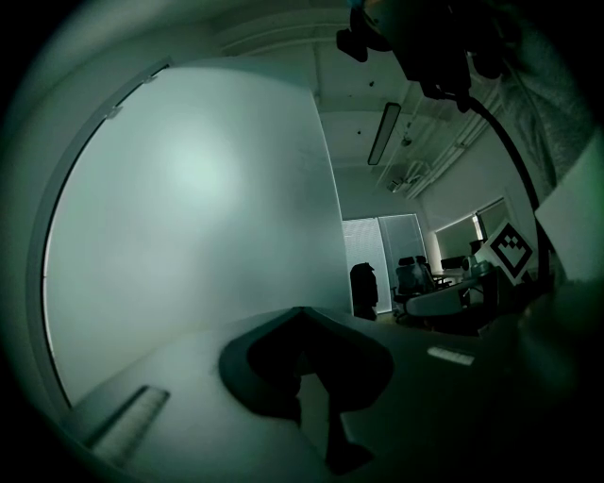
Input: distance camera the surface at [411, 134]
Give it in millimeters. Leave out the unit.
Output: 2089
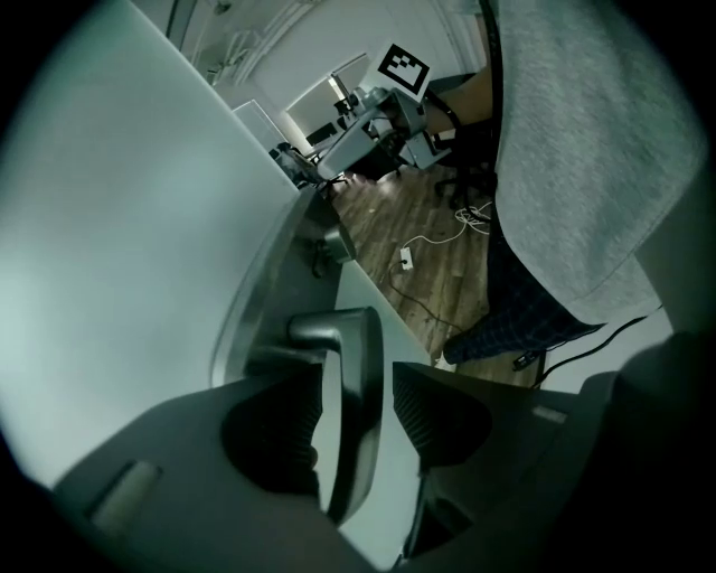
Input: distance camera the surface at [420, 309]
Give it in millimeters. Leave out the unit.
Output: 1025
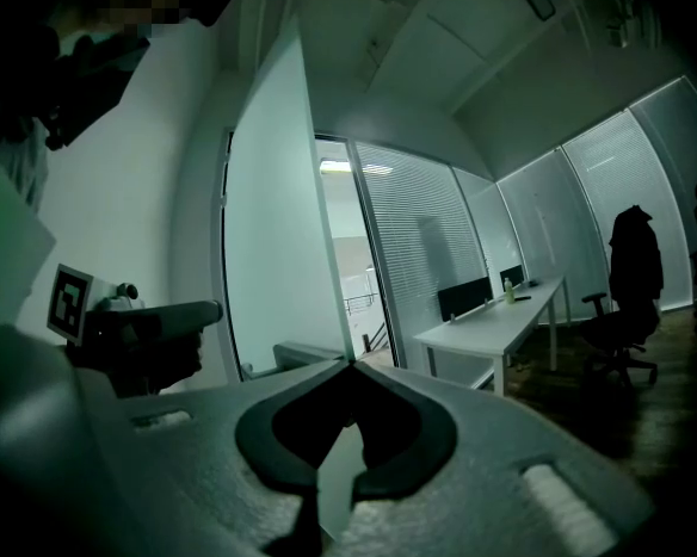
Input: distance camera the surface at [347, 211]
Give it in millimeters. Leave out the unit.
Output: 1144
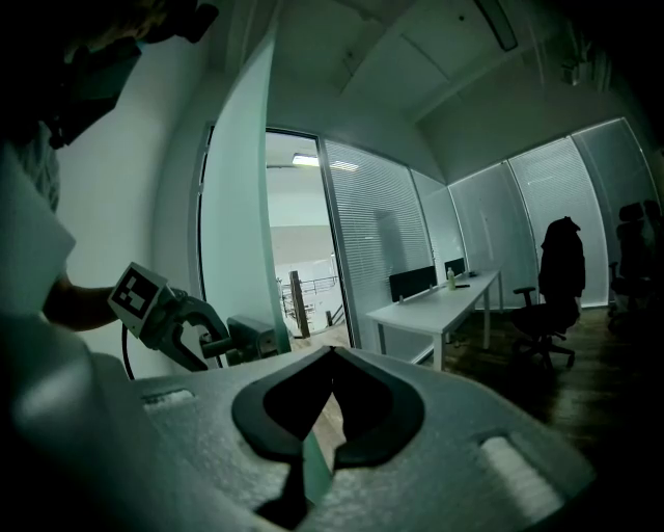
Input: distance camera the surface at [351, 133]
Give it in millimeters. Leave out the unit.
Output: 1259
